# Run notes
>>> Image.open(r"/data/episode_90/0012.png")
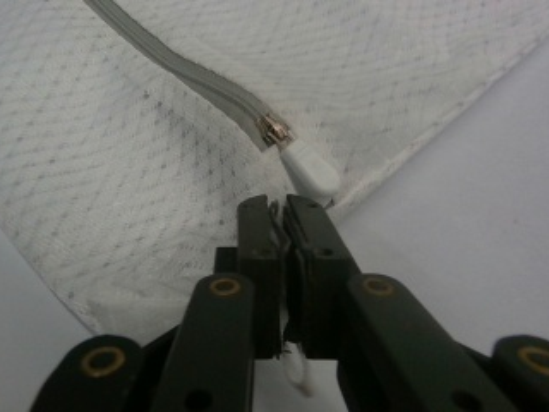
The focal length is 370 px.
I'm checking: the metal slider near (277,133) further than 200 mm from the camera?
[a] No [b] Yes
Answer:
[a] No
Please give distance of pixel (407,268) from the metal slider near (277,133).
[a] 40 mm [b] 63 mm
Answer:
[b] 63 mm
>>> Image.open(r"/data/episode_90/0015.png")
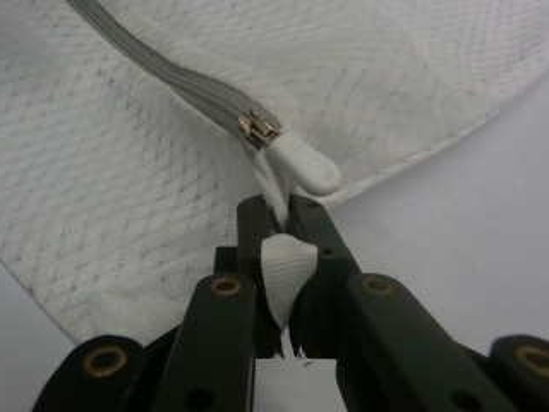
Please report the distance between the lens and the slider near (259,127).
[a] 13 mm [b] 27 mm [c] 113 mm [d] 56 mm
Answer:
[c] 113 mm
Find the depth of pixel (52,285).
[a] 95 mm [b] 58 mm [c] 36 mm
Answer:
[a] 95 mm
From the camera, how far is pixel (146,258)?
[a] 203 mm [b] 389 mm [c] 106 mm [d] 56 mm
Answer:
[c] 106 mm
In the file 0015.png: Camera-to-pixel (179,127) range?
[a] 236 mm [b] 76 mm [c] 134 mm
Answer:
[c] 134 mm
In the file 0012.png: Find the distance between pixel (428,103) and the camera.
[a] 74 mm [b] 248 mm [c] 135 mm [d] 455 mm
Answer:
[c] 135 mm
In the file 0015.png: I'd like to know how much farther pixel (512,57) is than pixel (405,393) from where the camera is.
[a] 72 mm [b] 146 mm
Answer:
[b] 146 mm
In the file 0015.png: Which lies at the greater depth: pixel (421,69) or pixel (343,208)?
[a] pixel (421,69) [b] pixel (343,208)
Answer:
[a] pixel (421,69)
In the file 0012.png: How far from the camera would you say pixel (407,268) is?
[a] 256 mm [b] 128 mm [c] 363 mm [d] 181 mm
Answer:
[b] 128 mm
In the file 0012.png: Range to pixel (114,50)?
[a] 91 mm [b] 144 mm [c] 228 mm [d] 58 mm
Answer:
[b] 144 mm
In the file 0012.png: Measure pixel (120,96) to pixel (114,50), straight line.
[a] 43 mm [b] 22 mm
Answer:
[b] 22 mm
